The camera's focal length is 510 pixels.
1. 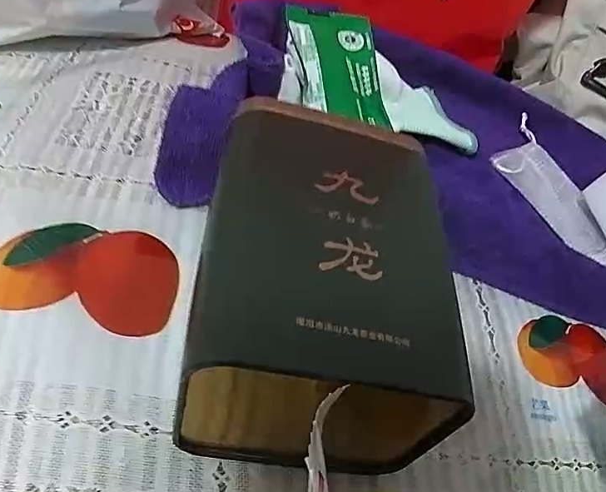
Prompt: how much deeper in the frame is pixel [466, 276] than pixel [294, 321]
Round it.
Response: About 13 cm.

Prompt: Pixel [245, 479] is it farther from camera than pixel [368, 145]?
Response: No.

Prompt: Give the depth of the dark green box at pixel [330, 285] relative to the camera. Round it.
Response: About 14 cm.

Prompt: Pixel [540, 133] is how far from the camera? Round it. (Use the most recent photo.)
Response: About 40 cm.

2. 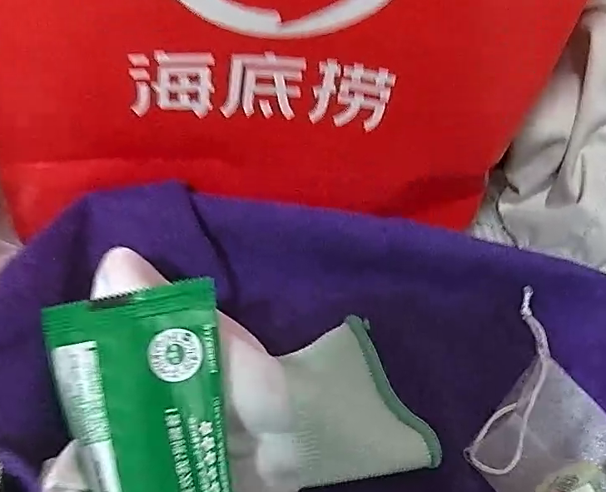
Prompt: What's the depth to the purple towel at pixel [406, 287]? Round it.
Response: About 24 cm.

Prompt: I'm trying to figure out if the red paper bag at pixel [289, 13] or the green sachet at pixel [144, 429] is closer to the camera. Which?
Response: The green sachet.

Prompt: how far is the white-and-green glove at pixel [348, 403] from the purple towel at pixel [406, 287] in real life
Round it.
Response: About 8 cm.

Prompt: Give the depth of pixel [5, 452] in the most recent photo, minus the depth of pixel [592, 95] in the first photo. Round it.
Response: -27 cm.

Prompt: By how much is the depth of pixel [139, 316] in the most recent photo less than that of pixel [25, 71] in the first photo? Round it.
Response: 13 cm.

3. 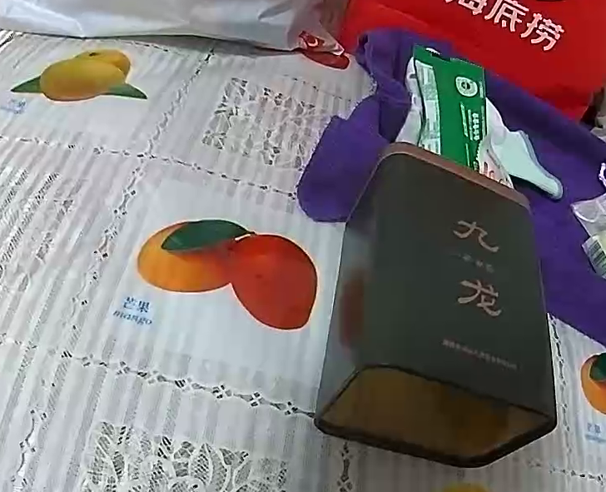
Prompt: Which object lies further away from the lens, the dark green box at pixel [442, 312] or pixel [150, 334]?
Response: Pixel [150, 334].

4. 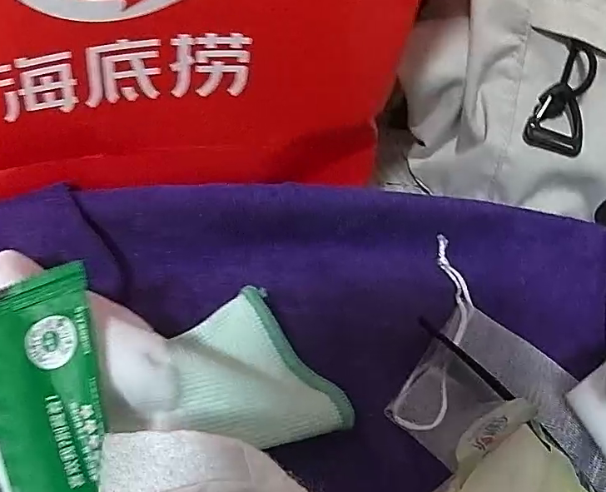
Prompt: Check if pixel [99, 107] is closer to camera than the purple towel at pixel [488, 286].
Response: Yes.

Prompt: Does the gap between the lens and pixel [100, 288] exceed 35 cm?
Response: No.

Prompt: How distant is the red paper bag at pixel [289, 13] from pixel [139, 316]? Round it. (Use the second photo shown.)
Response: About 11 cm.

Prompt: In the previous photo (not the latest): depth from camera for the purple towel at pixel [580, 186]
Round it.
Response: About 39 cm.

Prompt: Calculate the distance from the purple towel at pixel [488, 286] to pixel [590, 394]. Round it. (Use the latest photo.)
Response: About 8 cm.

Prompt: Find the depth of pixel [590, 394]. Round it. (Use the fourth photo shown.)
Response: About 17 cm.

